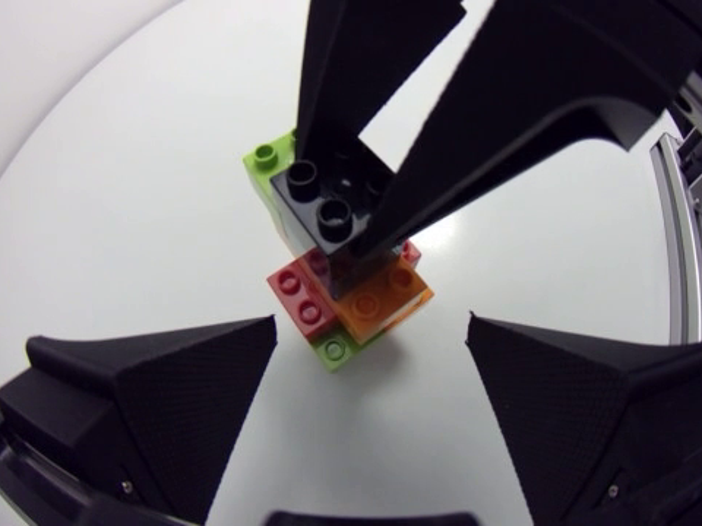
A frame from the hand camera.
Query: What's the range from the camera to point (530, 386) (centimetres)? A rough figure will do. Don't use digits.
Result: Seven centimetres.
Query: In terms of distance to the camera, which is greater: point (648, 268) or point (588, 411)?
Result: Point (648, 268).
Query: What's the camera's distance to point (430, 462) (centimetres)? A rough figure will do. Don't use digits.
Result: Seventeen centimetres.
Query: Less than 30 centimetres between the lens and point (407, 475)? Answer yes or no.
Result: Yes.
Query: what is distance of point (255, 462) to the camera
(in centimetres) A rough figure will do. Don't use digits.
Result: Seventeen centimetres.
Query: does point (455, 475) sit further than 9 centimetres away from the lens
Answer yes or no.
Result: Yes.
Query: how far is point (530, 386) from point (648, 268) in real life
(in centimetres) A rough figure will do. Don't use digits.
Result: Twenty-six centimetres.
